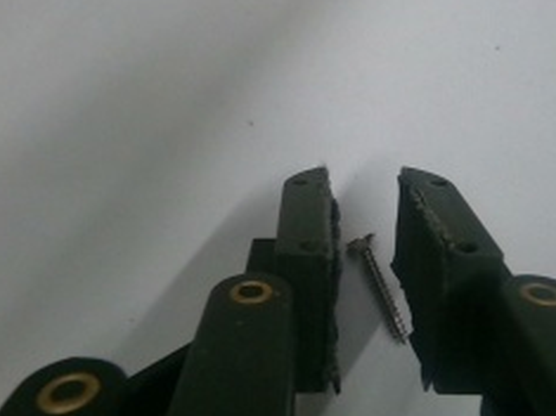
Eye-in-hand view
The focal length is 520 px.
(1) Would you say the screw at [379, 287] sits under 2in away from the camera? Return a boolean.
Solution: False
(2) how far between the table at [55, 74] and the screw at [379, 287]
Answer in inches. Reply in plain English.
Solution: The table at [55, 74] and the screw at [379, 287] sit about 4in from each other.
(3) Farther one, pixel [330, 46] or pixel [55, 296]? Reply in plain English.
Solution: For pixel [330, 46] versus pixel [55, 296], the deeper object is pixel [330, 46].
